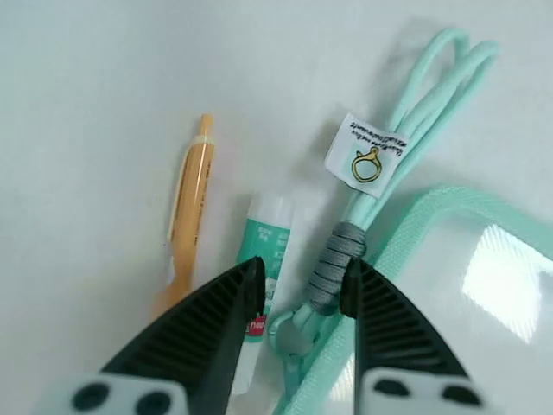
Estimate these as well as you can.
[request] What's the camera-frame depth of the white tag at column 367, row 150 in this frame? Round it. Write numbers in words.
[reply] Nineteen centimetres
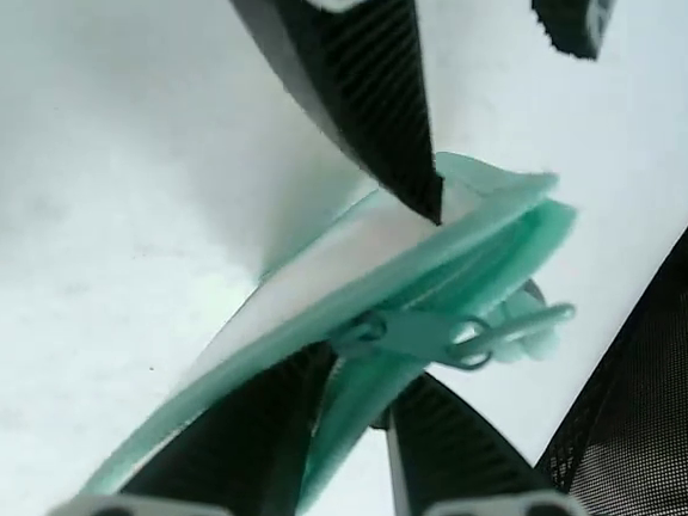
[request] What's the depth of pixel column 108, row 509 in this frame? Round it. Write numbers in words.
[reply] Eight centimetres
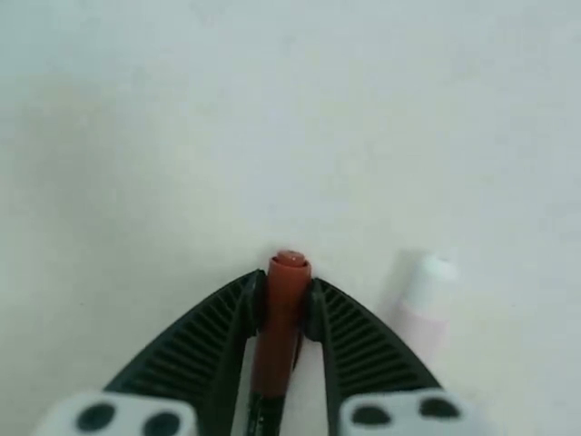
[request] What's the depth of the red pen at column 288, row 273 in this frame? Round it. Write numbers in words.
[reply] Thirteen centimetres
